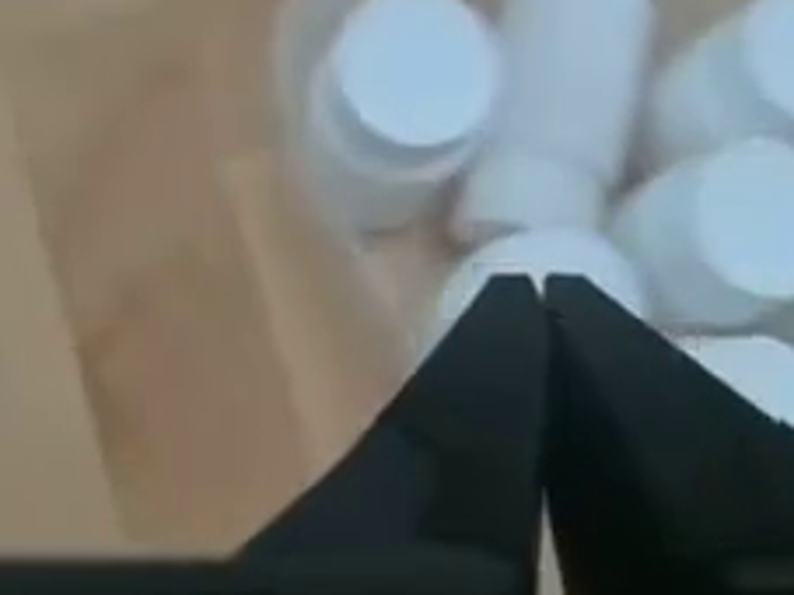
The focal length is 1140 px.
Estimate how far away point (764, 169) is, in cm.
24.9
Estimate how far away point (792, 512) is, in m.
0.06
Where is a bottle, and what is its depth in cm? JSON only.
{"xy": [403, 89], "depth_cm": 23.7}
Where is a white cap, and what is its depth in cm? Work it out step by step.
Location: (732, 232)
Opposite edges: (699, 158), (774, 309)
Span in pixels = sqrt((774 - 699)^2 + (309 - 158)^2) = 169 px
Physical span: about 3.5 cm
Depth = focal length * physical span / span in pixels = 1140 * 3.5 / 169 = 23.6 cm
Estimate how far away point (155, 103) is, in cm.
30.1
